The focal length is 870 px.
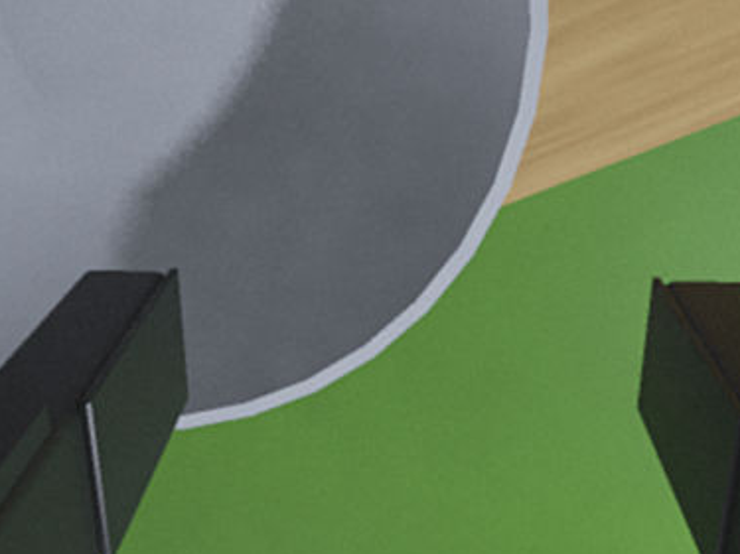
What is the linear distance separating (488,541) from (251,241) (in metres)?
0.113

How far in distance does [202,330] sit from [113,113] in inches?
2.23

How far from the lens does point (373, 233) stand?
0.187 meters

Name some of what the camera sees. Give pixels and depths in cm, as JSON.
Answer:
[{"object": "bowl", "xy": [141, 42], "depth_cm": 19.9}]

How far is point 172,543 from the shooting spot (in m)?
0.261

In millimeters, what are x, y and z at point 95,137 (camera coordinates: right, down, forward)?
(-66, -34, 209)

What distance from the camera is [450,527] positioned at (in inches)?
9.84

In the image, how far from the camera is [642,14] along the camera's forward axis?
19.1 cm

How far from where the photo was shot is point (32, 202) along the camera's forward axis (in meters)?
0.209

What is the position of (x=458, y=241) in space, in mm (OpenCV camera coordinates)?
(17, -7, 166)

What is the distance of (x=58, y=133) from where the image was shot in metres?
0.209

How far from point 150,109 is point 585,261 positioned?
4.41 inches

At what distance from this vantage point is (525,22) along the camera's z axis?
14.9 cm

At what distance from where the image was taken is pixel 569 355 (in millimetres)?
226
